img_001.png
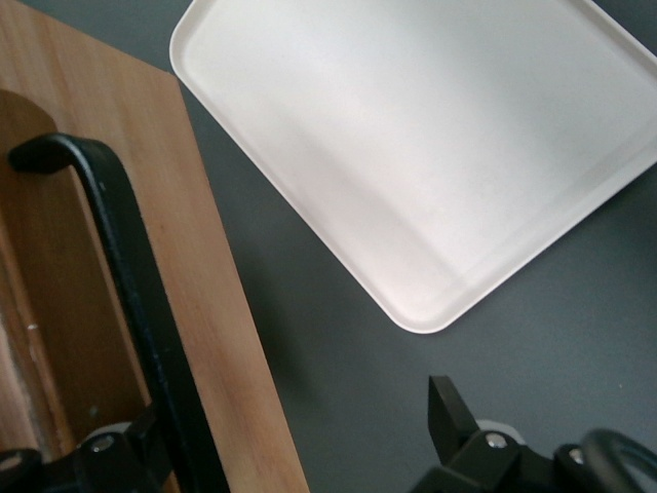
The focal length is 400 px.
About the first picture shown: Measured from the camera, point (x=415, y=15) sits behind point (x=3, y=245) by two hundred fourteen millimetres.
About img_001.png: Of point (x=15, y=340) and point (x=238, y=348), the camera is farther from point (x=238, y=348).
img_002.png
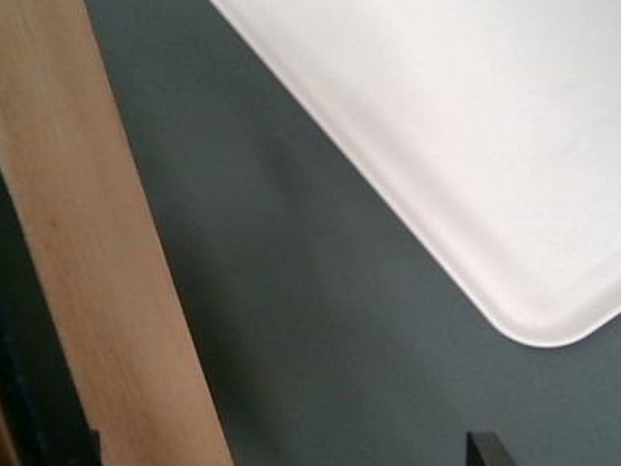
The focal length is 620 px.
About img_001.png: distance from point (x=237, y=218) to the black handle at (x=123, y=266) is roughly two hundred ninety-nine millimetres
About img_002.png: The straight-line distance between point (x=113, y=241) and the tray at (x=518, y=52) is two hundred thirty-one millimetres.
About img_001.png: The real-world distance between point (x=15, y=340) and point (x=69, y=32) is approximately one hundred twenty-nine millimetres.
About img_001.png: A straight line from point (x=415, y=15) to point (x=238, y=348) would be two hundred ninety-nine millimetres long.
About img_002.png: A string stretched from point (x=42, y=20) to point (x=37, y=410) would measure one hundred forty-one millimetres.
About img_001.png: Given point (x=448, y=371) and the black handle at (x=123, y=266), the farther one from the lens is point (x=448, y=371).
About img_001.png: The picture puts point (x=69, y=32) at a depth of one hundred sixty-two millimetres.
